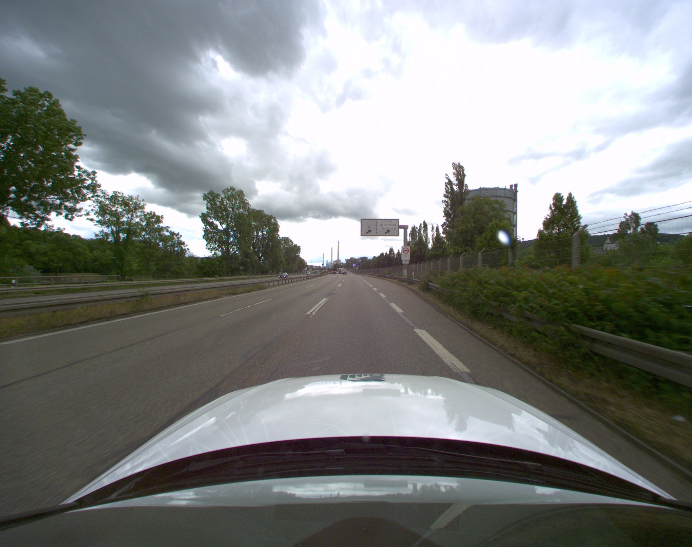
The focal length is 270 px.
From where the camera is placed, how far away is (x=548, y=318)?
4094mm

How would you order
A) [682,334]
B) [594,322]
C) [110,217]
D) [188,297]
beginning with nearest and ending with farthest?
[682,334] < [594,322] < [188,297] < [110,217]

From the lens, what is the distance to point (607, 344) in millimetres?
3170

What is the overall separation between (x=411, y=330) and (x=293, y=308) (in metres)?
6.13

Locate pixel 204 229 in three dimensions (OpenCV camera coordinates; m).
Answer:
(-34.42, -10.64, 68.39)

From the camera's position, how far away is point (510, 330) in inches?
213

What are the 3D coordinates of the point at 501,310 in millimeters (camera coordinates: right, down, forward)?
(3412, 791, 5832)

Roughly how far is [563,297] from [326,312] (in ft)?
25.3

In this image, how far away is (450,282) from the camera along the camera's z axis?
35.7 ft

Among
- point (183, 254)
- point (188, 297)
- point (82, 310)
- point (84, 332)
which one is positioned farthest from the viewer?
point (183, 254)

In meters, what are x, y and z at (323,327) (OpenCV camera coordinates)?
(-0.59, 1.46, 7.58)

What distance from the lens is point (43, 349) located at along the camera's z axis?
6.16m

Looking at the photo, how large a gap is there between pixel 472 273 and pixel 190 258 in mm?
72652

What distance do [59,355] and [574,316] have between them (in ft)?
29.5

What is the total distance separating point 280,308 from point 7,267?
35229 millimetres

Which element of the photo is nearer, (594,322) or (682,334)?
(682,334)

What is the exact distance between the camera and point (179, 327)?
813cm

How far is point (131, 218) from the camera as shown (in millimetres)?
41710

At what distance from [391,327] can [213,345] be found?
4229mm

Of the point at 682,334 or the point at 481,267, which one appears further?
the point at 481,267

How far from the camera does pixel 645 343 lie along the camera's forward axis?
8.61 ft

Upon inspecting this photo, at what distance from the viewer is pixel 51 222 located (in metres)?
29.1

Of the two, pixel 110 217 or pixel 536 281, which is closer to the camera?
pixel 536 281
